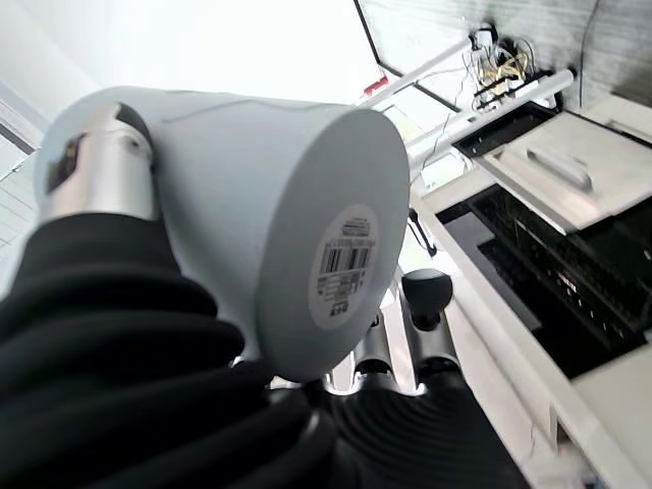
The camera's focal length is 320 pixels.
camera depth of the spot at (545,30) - 116.8 centimetres
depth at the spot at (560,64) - 118.4 centimetres
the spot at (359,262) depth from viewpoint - 9.5 centimetres
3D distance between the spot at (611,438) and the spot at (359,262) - 73.6 centimetres
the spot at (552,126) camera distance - 73.1 centimetres
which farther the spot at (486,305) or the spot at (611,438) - The spot at (486,305)
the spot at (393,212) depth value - 10.5 centimetres
